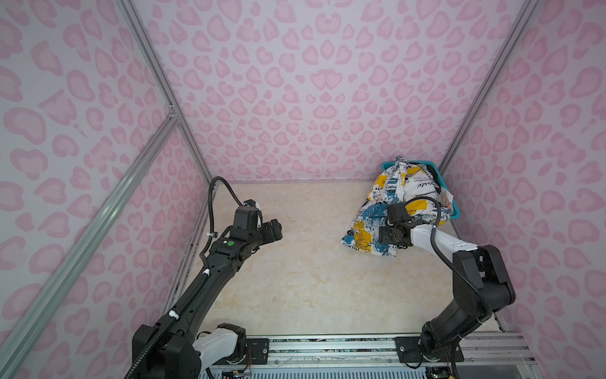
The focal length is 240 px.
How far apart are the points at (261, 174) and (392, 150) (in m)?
0.67
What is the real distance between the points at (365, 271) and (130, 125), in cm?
94.8
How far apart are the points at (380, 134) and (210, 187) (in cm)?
77.9
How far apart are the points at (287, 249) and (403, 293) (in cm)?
47.5
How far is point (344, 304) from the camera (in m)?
0.84
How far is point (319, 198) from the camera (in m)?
1.17
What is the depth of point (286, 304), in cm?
84.5
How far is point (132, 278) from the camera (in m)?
0.75
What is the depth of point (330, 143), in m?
1.09
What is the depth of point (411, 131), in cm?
105.5
